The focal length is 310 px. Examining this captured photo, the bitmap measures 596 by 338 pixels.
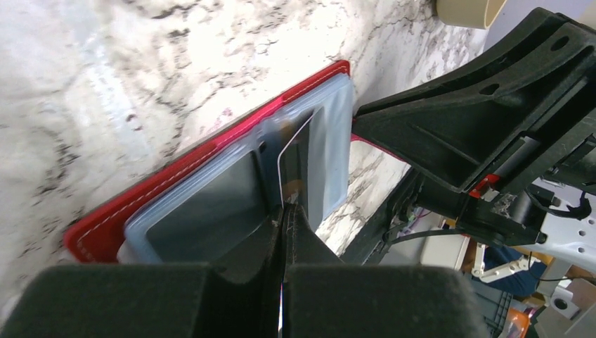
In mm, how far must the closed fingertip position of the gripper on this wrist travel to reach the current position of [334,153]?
60

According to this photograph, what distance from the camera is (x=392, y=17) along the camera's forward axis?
0.21 m

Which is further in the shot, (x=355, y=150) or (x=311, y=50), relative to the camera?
(x=355, y=150)

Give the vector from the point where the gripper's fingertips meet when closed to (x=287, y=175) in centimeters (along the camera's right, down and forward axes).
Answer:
(0.0, -1.7, 0.5)

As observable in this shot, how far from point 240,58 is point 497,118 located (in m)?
0.14

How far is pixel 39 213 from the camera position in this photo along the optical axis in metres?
0.08

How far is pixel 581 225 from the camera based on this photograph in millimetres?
336

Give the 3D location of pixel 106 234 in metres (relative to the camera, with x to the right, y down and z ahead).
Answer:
(-0.063, 0.020, 0.098)

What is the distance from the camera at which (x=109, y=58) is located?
0.277ft

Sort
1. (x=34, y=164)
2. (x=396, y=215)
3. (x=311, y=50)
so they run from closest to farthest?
1. (x=34, y=164)
2. (x=311, y=50)
3. (x=396, y=215)

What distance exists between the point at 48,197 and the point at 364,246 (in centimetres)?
32.1

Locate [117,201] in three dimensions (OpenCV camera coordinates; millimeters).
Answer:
(-60, 9, 99)

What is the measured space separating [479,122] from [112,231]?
18.8 centimetres

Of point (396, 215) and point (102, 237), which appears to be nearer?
point (102, 237)

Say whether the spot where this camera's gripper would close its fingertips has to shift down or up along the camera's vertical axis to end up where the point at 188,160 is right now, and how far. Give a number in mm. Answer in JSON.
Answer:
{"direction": "up", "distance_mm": 23}

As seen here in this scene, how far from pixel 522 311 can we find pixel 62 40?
2.96 m

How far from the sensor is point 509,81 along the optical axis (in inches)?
6.16

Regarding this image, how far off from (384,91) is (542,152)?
117 millimetres

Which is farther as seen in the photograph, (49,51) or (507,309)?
(507,309)

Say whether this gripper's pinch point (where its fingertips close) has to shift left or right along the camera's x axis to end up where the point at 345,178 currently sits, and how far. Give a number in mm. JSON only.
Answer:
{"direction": "right", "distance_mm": 39}

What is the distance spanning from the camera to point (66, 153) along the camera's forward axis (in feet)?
0.28

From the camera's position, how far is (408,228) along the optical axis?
47.0 centimetres

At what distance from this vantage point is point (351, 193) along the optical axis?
266mm

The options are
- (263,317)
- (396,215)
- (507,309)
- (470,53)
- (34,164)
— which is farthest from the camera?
(507,309)

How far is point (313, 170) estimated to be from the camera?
0.583ft

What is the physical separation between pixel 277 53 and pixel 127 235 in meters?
0.09

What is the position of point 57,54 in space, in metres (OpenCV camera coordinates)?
(-0.061, -0.029, 0.075)
